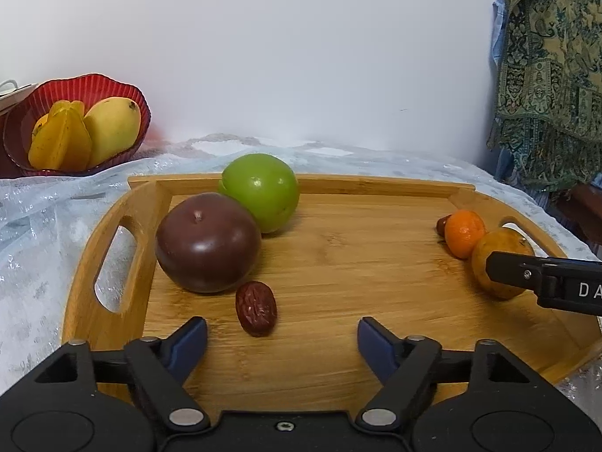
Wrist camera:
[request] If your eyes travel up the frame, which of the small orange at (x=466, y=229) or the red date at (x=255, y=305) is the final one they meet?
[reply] The small orange
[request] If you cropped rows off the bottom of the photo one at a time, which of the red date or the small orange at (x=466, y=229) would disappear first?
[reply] The red date
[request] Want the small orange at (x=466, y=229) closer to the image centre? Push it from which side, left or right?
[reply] Right
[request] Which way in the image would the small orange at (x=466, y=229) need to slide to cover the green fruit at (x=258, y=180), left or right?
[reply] Left
